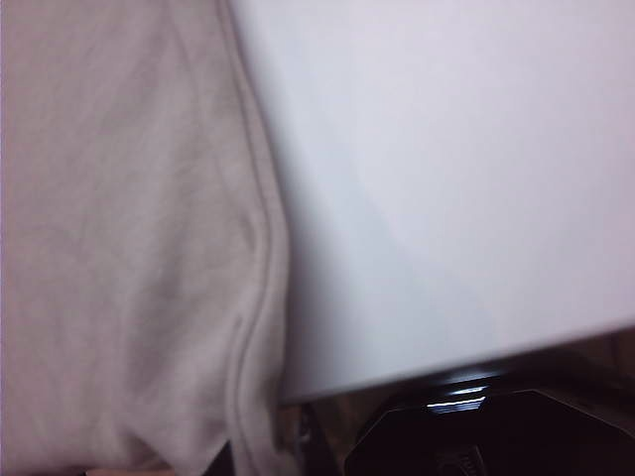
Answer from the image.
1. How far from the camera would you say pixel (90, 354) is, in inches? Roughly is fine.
About 5 in.
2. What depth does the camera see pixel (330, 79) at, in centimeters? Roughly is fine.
About 9 cm.
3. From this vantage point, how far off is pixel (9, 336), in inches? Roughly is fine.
About 6 in.
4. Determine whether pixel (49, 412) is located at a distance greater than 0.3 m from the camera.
No.
